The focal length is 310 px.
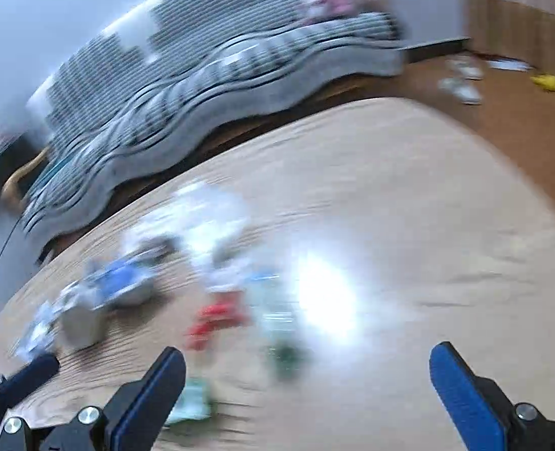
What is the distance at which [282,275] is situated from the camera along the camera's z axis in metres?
0.290

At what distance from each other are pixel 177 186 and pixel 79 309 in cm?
26.9

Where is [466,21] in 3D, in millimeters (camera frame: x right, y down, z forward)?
(1145, -1379, 1410)

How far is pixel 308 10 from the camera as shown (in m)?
0.990

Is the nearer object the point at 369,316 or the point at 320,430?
the point at 320,430

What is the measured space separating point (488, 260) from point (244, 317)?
22.1 centimetres

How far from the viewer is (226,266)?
0.323 metres

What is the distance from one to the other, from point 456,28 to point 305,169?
79.03 inches

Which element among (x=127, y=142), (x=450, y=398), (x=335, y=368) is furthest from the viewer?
(x=127, y=142)

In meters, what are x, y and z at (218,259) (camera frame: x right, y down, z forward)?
(-0.062, 0.035, 0.321)

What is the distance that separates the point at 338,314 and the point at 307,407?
7.9cm

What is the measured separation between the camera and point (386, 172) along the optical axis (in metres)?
0.335

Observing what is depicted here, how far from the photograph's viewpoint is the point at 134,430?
66mm

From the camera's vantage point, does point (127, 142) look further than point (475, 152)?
Yes

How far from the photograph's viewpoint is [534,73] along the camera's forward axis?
119.3 centimetres

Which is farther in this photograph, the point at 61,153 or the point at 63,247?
the point at 61,153

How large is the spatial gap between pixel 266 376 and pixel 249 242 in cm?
15.3

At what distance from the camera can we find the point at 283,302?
0.883ft

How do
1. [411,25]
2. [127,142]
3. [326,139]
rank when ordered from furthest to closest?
[411,25] > [127,142] > [326,139]

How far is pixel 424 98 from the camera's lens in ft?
4.210

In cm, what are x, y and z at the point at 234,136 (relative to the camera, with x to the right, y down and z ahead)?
(-14.5, -29.4, 99.3)

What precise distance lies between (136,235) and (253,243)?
7.29 inches

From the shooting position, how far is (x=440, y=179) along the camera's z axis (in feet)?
0.972
